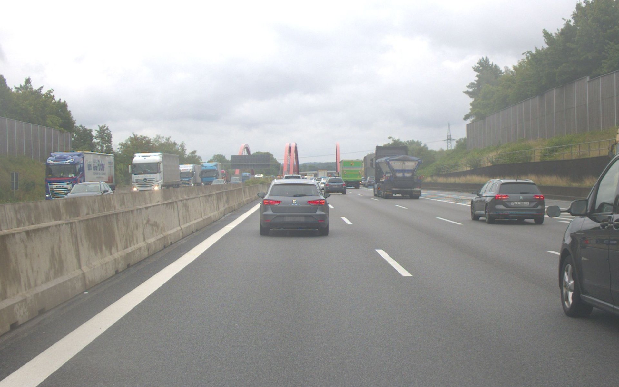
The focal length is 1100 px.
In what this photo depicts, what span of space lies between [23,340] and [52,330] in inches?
22.8

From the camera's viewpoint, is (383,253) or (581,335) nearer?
(581,335)

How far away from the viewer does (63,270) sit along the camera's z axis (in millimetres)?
12763

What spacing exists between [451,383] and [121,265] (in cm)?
908

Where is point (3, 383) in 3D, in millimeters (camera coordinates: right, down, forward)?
(-2231, 1412, 8101)

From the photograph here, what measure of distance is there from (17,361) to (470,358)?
12.2 feet

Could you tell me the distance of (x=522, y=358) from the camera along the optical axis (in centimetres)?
927

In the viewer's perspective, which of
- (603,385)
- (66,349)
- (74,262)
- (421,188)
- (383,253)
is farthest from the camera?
(421,188)

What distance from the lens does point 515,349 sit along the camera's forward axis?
9.86 metres

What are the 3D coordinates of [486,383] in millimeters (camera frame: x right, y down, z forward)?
(1329, 1435, 8215)

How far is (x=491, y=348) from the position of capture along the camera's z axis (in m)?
9.89

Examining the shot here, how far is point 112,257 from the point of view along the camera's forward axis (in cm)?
1594

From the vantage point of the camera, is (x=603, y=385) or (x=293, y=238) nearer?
(x=603, y=385)

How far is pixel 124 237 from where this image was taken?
56.3 feet

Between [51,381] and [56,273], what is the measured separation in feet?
14.0

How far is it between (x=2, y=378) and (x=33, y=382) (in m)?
0.25

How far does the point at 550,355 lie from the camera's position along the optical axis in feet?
30.8

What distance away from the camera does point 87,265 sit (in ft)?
46.6

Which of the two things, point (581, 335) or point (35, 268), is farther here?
point (35, 268)

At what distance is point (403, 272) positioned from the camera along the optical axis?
17.4 meters

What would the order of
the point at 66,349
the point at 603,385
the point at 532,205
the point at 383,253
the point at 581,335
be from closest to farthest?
the point at 603,385, the point at 66,349, the point at 581,335, the point at 383,253, the point at 532,205

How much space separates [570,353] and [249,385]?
11.0 feet

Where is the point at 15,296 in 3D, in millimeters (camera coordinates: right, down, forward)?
(-2802, 1020, 10607)
